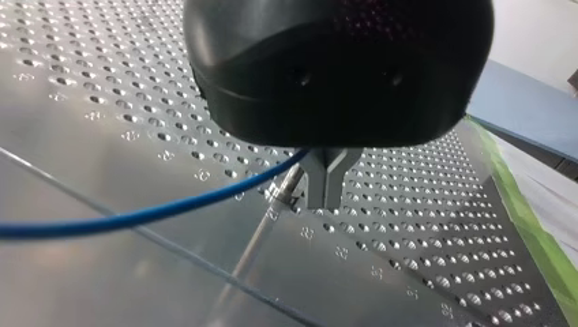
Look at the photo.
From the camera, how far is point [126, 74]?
~0.259 metres

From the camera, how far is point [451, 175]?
~0.408 metres

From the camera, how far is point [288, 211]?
~0.214 metres

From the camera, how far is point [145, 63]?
~0.286 metres

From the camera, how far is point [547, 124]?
~0.905 metres

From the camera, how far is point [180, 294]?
~0.140 metres

